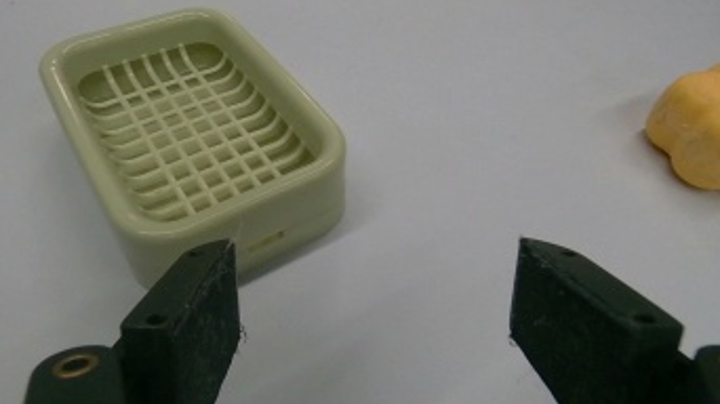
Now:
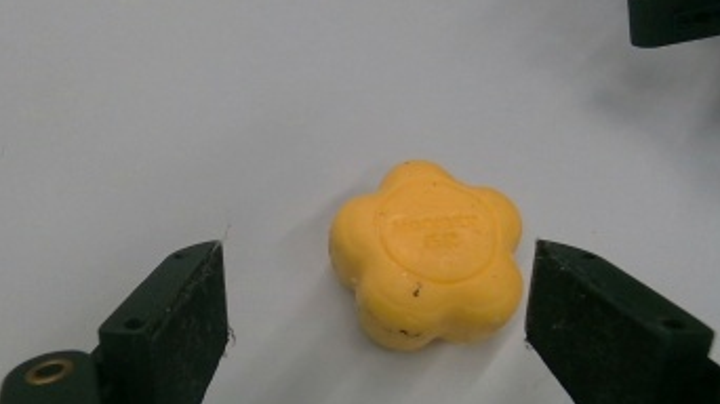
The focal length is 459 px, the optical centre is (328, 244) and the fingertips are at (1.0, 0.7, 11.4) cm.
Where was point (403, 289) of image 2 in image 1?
out of view
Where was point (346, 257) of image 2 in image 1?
[687, 106]
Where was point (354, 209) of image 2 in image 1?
[697, 75]
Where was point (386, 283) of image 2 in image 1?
out of view
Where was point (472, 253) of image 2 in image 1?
out of view
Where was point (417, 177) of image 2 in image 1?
out of view
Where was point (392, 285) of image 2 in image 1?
out of view
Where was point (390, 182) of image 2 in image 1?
out of view
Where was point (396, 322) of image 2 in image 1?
out of view
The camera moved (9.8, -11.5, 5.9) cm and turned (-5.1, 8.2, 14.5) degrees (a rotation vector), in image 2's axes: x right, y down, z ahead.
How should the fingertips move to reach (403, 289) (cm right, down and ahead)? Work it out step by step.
Same point in image 1: out of view, so can't triangulate
Estimated depth ≈ 13.4 cm
Right of the camera = (x − centre x) × depth / focal length = (403 − 328) × 13.4 / 459 = 2.2 cm
Down from the camera = (y − centre y) × depth / focal length = (289 − 244) × 13.4 / 459 = 1.3 cm
From the fingertips = (right, down, depth) − fingertips = (2.2, 1.3, 13.4) − (1.0, 0.7, 11.4) = (1.2, 0.6, 2.0) cm
Between the fingers? no
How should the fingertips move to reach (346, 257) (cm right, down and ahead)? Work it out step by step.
Same point in image 1: (687, 106)
Lens distortion: small
Without the rotation = (687, 106) rotated by (5.1, -8.2, -14.5) degrees = (556, 1)
Parallax in y = 1 − 257 = -256 px
Pixels from centre = 1 − 244 = -243 px
Depth = (focal length × move down − pixels from centre × move ahead) / parallax = (459 × (-11.5) − (-243) × 5.9) / (-256) = (-5278.5 − (-1433.7)) / (-256) = -3844.8 / (-256) = 15.0 cm
Right of the camera = (x − centre x) × depth / focal length = (346 − 328) × 15.0 / 459 = 0.6 cm
Down from the camera = (y − centre y) × depth / focal length = (257 − 244) × 15.0 / 459 = 0.4 cm
From the fingertips = (right, down, depth) − fingertips = (0.6, 0.4, 15.0) − (1.0, 0.7, 11.4) = (-0.4, -0.3, 3.6) cm
Between the fingers? no
